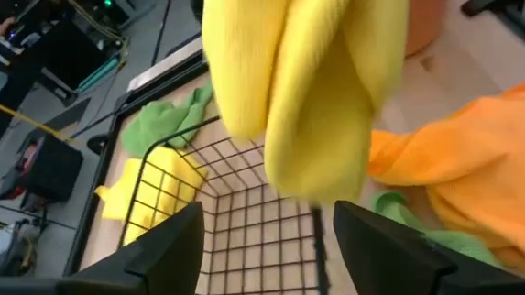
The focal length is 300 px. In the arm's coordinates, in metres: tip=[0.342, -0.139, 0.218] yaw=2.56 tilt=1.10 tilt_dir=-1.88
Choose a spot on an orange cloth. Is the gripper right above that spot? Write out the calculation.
Orange cloth: pixel (464, 157)
Going straight down, the gripper lands: below the picture
Gap right in the picture ≈ 0.115 m
Gap up in the picture ≈ 0.111 m
Picture right, in the arm's axes = (cos(yaw), sin(yaw)) = (cos(2.56), sin(2.56)) = (-0.836, 0.549)
Picture up, in the arm's axes = (-sin(yaw), cos(yaw)) = (-0.549, -0.836)
Move = gap right * picture right + gap up * picture up = 0.115 * (-0.836, 0.549) + 0.111 * (-0.549, -0.836) = (-0.157, -0.030) m
Goal = tip + move = (0.342, -0.139) + (-0.157, -0.030) = (0.185, -0.169) m
Distance to move = sqrt((-0.157)^2 + (-0.030)^2) = 0.160 m
Lined up (within 0.02 m)? 0.160 >= 0.02, so no
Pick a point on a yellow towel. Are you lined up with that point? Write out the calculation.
Yellow towel: pixel (305, 55)
Going straight down, the gripper lands: below the picture
Gap right in the picture ≈ 0.030 m
Gap up in the picture ≈ 0.039 m
Picture right, in the arm's axes = (cos(yaw), sin(yaw)) = (cos(2.56), sin(2.56)) = (-0.836, 0.549)
Picture up, in the arm's axes = (-sin(yaw), cos(yaw)) = (-0.549, -0.836)
Move = gap right * picture right + gap up * picture up = 0.030 * (-0.836, 0.549) + 0.039 * (-0.549, -0.836) = (-0.046, -0.016) m
Goal = tip + move = (0.342, -0.139) + (-0.046, -0.016) = (0.296, -0.155) m
Distance to move = sqrt((-0.046)^2 + (-0.016)^2) = 0.049 m
Lined up (within 0.02 m)? 0.049 >= 0.02, so no
